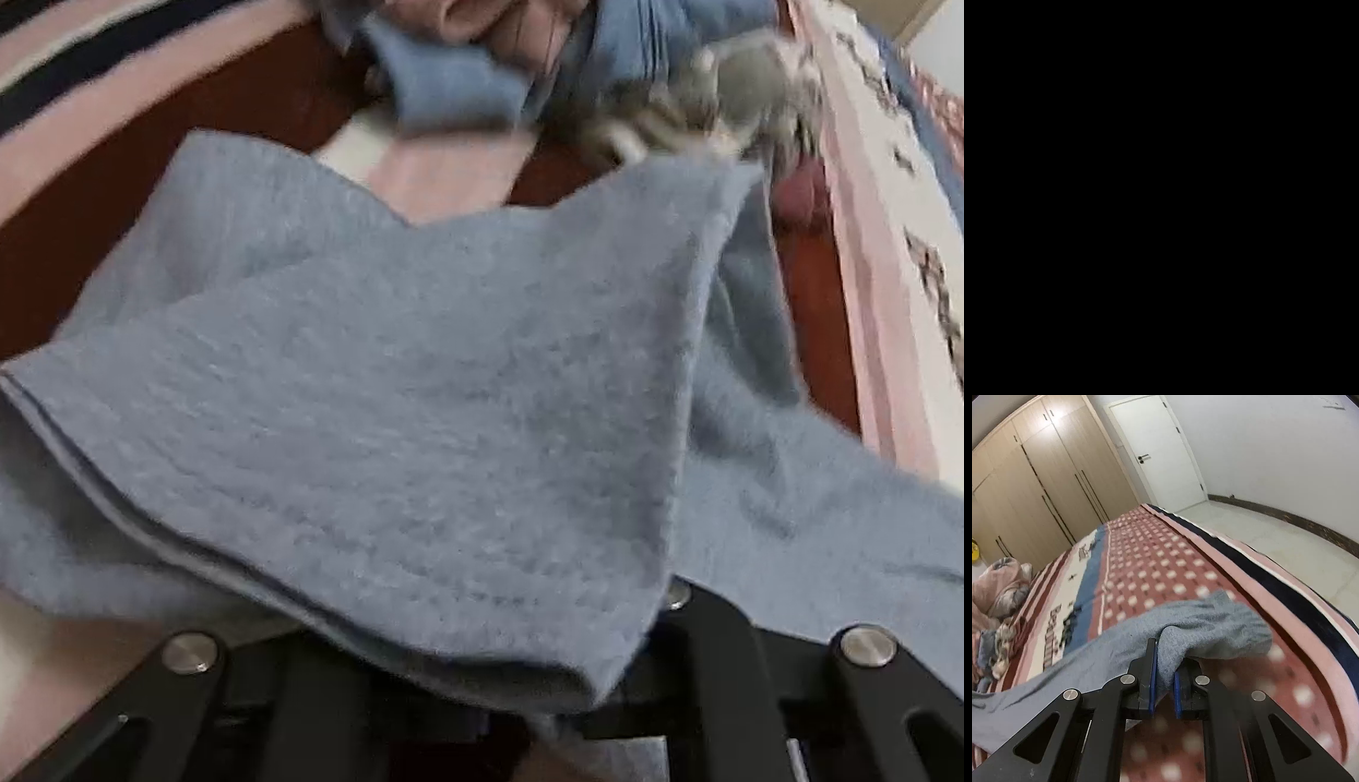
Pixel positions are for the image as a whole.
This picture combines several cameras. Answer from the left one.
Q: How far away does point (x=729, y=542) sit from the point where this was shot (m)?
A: 0.192 meters
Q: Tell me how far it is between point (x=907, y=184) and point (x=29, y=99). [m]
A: 0.726 meters
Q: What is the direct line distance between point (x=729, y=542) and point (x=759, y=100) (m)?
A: 0.275 meters
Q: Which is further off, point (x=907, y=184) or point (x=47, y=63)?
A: point (x=907, y=184)
